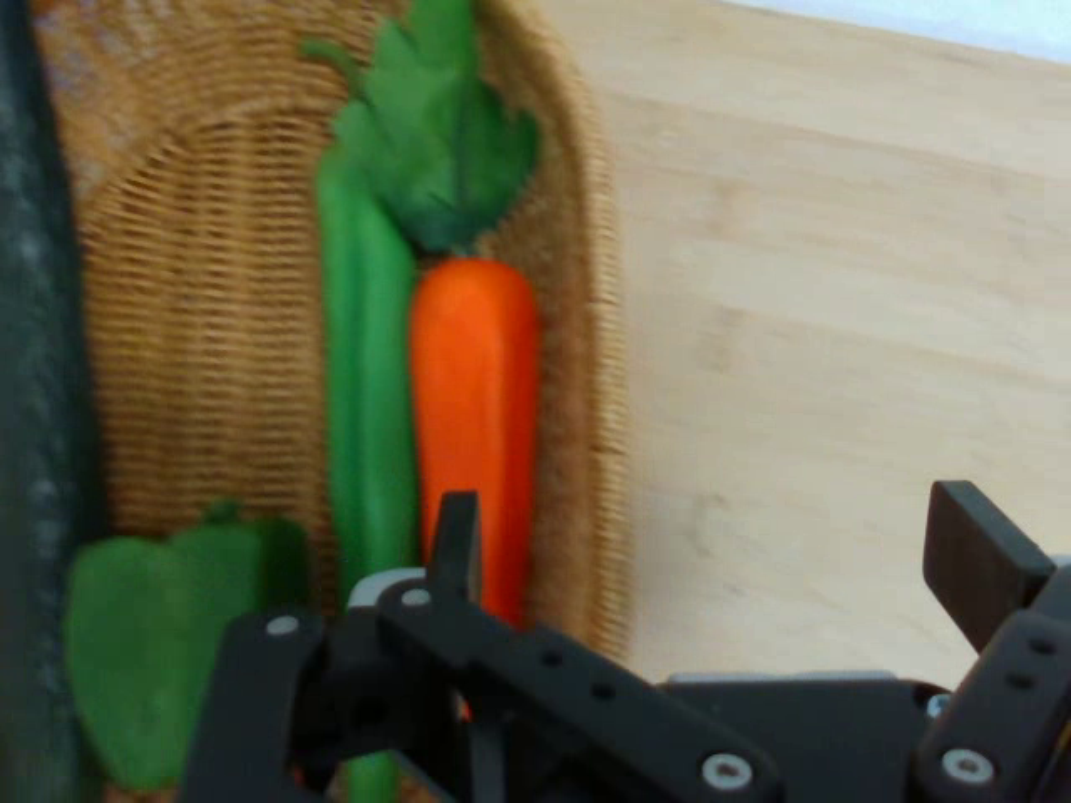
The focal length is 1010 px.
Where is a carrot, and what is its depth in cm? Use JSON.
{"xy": [474, 420], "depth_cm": 32.4}
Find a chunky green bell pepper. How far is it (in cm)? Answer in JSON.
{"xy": [159, 646], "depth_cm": 29.4}
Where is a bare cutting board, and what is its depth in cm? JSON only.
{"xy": [802, 335], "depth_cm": 36.2}
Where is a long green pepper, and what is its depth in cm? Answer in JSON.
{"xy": [370, 404], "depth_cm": 33.3}
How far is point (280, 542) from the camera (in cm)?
31.4
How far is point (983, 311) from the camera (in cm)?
35.7
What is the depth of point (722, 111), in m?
0.380
